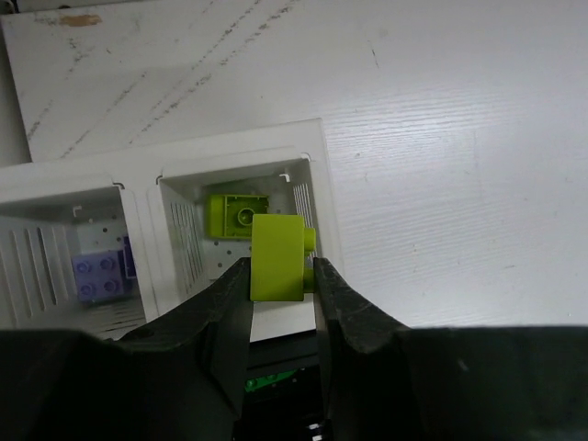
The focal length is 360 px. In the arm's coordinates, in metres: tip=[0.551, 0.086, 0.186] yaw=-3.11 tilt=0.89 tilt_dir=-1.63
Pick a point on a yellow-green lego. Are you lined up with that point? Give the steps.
Yellow-green lego: pixel (282, 241)
Where the gripper would land, going straight down: (282, 264)
Offset right in the image ≈ -0.001 m
Offset up in the image ≈ 0.011 m
Image right, in the arm's axes = (cos(yaw), sin(yaw)) = (cos(-3.11), sin(-3.11)) = (-1.000, -0.032)
Image up, in the arm's axes = (-sin(yaw), cos(yaw)) = (0.032, -1.000)
Move = offset right * image right + offset up * image up = -0.001 * (-1.000, -0.032) + 0.011 * (0.032, -1.000) = (0.001, -0.011) m
New position = tip + move = (0.551, 0.086) + (0.001, -0.011) = (0.552, 0.075) m
Distance to move = sqrt(0.001^2 + (-0.011)^2) = 0.011 m
Lined up (within 0.02 m)? 0.011 < 0.02, so yes
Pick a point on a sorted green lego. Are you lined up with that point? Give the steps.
Sorted green lego: pixel (230, 211)
Where the gripper would land, going straight down: (282, 264)
Offset right in the image ≈ -0.029 m
Offset up in the image ≈ 0.026 m
Image right, in the arm's axes = (cos(yaw), sin(yaw)) = (cos(-3.11), sin(-3.11)) = (-1.000, -0.032)
Image up, in the arm's axes = (-sin(yaw), cos(yaw)) = (0.032, -1.000)
Move = offset right * image right + offset up * image up = -0.029 * (-1.000, -0.032) + 0.026 * (0.032, -1.000) = (0.030, -0.025) m
New position = tip + move = (0.551, 0.086) + (0.030, -0.025) = (0.581, 0.061) m
Distance to move = sqrt(0.030^2 + (-0.025)^2) = 0.039 m
Lined up (within 0.02 m)? 0.039 >= 0.02, so no
